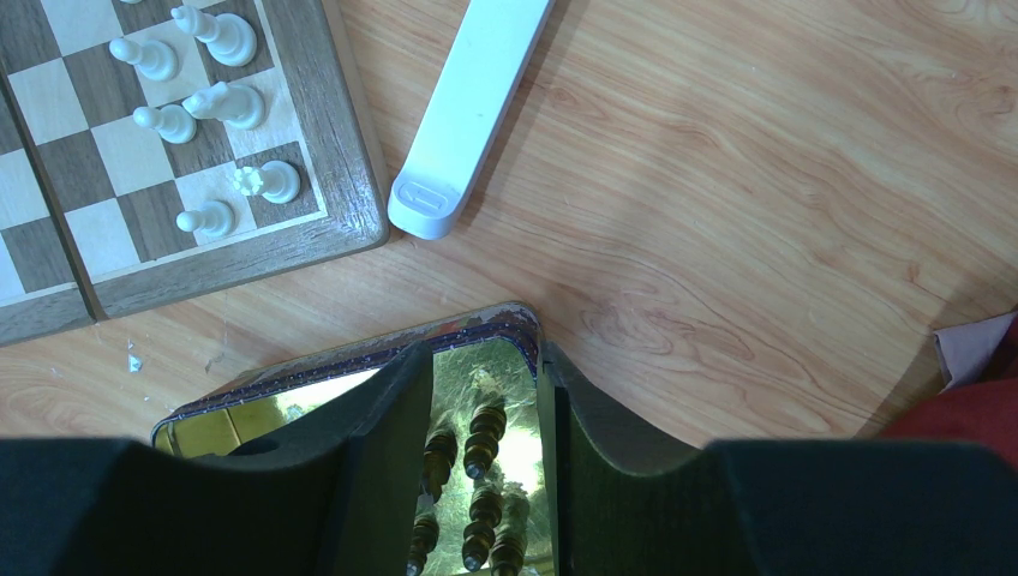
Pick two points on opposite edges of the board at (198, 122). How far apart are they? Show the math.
Real span: about 15.0 cm
Edges: (38, 166), (358, 79)
Apparent span = sqrt((358 - 38)^2 + (166 - 79)^2) = 332 px
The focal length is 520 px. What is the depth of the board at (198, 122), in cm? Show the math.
Distance from the camera = focal length * real span / apparent span = 520 * 15.0 / 332 = 23.5 cm
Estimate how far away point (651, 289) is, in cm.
24.0
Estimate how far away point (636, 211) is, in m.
0.234
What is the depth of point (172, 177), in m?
0.225
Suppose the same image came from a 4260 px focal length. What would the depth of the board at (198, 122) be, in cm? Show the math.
Distance from the camera = focal length * real span / apparent span = 4260 * 15.0 / 332 = 192.5 cm
